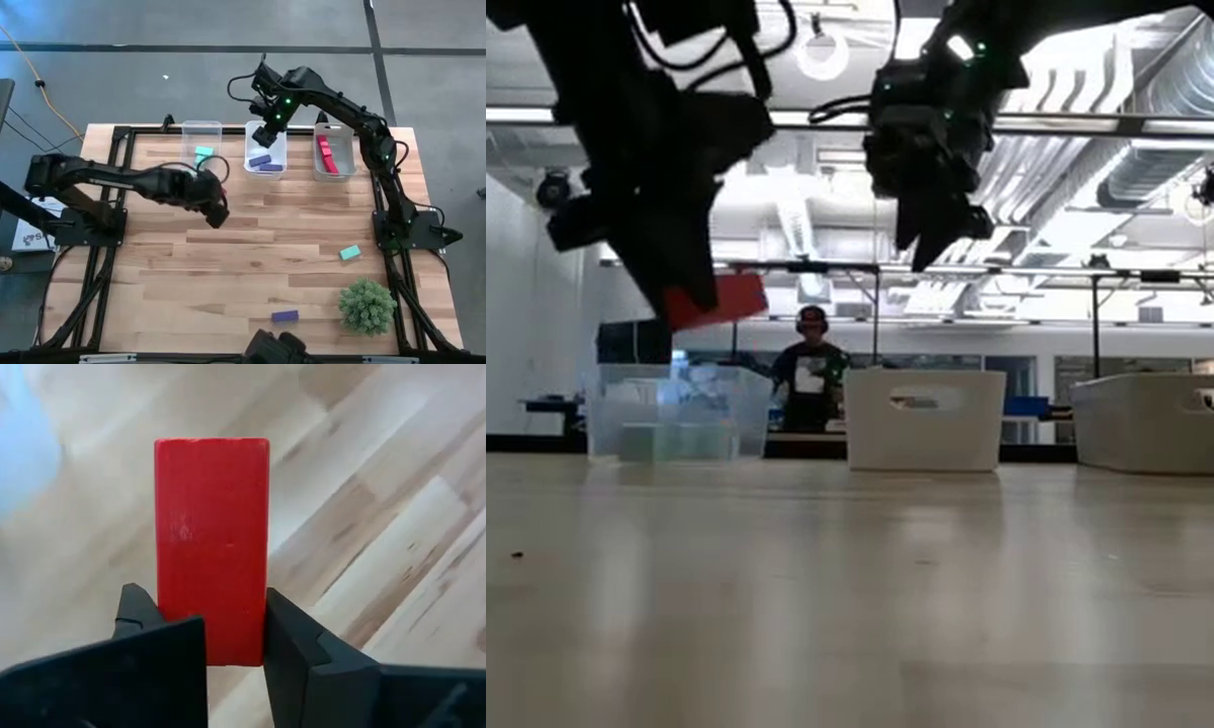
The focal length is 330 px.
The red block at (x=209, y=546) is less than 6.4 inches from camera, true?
Yes
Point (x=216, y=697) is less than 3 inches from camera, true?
No
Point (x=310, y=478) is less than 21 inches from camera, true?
Yes
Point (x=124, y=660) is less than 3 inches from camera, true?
Yes
